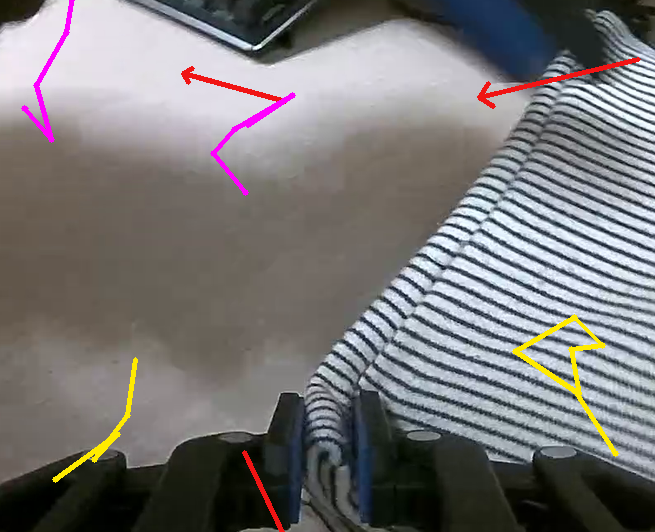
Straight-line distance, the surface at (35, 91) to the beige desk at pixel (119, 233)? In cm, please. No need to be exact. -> about 11 cm
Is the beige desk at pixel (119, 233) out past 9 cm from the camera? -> yes
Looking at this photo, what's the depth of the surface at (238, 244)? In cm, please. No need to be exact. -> about 22 cm
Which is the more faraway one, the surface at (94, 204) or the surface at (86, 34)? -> the surface at (86, 34)
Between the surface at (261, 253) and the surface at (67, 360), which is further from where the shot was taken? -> the surface at (261, 253)
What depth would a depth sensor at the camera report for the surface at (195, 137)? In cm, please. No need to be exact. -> about 26 cm
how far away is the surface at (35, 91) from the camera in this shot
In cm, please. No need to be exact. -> about 27 cm
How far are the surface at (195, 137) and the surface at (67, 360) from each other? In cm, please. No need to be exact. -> about 12 cm
